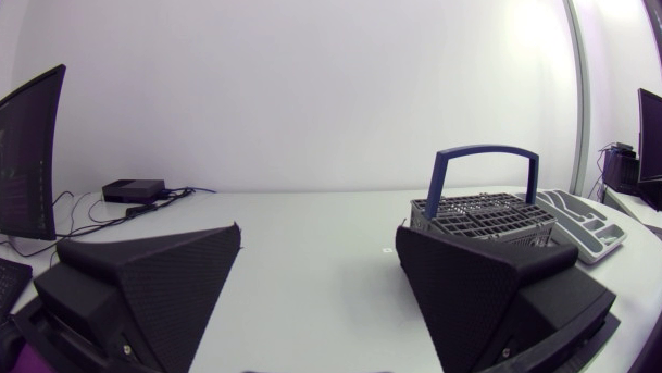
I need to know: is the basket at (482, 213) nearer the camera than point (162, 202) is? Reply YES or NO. YES
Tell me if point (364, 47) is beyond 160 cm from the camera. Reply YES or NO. NO
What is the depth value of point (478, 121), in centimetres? 79.6 cm
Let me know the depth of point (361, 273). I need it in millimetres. 391 mm
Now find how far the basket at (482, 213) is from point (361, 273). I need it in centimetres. 21.4 cm
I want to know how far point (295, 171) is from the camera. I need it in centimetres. 79.7 cm
